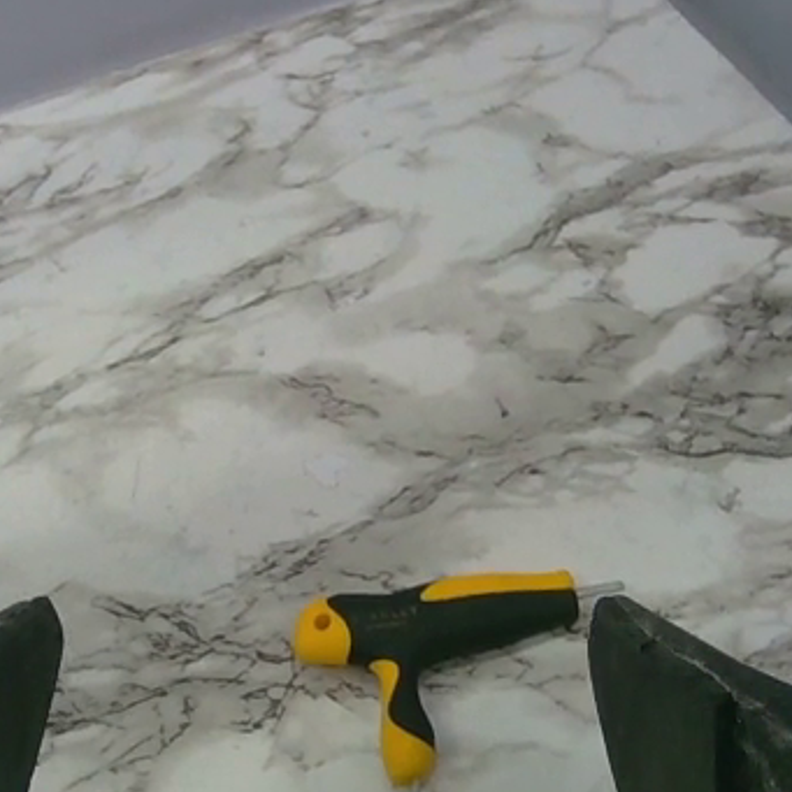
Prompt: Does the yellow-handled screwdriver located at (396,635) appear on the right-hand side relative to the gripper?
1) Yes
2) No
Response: 1) Yes

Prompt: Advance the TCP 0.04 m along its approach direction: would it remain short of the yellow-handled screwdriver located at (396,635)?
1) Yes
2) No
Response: 1) Yes

